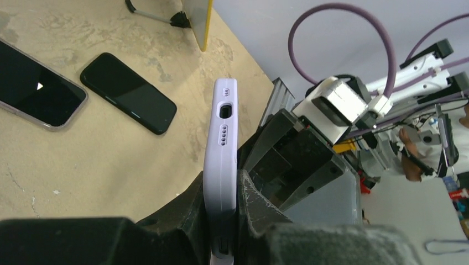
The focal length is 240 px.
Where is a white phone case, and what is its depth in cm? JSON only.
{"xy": [222, 141], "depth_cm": 9.5}
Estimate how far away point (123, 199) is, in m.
0.330
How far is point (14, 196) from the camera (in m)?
0.252
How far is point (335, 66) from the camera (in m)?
0.724
